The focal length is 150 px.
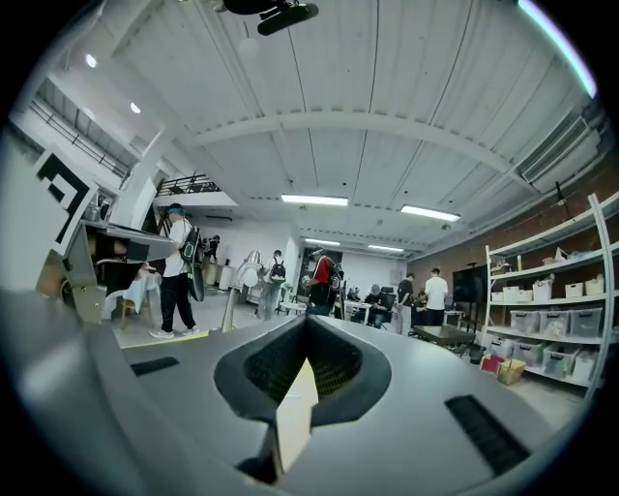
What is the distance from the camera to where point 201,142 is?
5.585 feet

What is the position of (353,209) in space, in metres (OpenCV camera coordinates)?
(1.065, -0.875, 3.411)

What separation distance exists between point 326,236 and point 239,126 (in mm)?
4333

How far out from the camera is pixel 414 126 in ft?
3.728

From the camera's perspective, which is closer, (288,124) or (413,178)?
(288,124)

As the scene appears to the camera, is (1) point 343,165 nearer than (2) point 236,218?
Yes

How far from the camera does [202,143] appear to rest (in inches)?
67.76

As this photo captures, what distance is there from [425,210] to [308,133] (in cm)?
231.4

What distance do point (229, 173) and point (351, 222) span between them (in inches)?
132.55

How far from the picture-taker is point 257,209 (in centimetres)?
435.6

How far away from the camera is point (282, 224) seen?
4.846 m

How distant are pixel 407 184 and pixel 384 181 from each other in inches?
16.64

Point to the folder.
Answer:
[295, 418]

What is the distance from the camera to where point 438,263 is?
12.385 ft

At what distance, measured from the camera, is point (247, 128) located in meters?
1.504

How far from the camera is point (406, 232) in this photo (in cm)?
394.3

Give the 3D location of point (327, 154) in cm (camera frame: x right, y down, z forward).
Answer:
(27.0, -138.9, 200.4)

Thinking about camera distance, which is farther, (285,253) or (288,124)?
(285,253)
